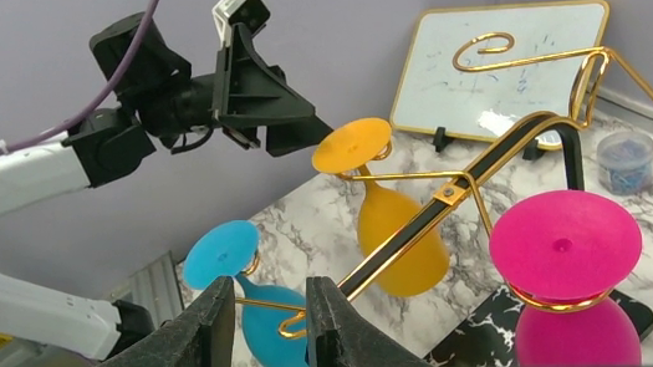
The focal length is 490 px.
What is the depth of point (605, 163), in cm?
59.4
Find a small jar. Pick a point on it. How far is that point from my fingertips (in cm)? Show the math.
Where the fingertips would meet: at (270, 282), depth ~ 14.9 cm
Small jar: at (627, 151), depth ~ 58.3 cm
Forward = object depth - fingertip depth = 58.3 - 14.9 = 43.4 cm
Right of the fingertips ~ 40.9 cm
Down from the fingertips ~ -10.4 cm
Total distance = sqrt(forward**2 + right**2 + down**2) = sqrt(43.4**2 + 40.9**2 + (-10.4)**2) = 60.5 cm
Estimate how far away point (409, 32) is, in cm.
86.6
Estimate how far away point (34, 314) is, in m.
0.548
